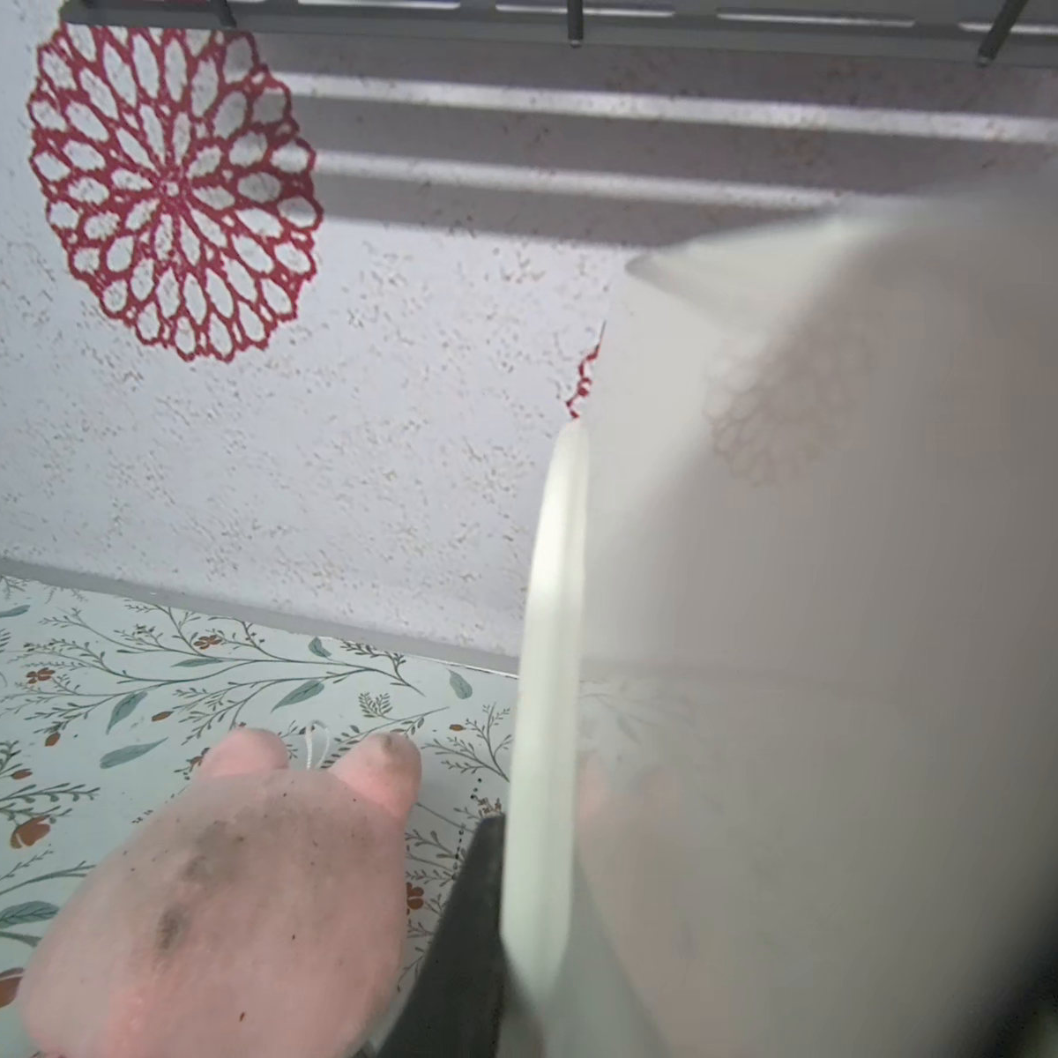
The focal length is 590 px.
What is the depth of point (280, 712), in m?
0.365
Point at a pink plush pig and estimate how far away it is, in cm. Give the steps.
Position in the image: (220, 945)
Endpoints: (77, 889), (404, 903)
Apparent span = √((404 − 77)² + (903 − 889)²) = 327 px
Physical span ≈ 10.4 cm
Distance from the camera = focal length × physical span / apparent span = 590 × 10.4 / 327 = 18.8 cm
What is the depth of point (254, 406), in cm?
43.7
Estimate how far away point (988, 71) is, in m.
0.294
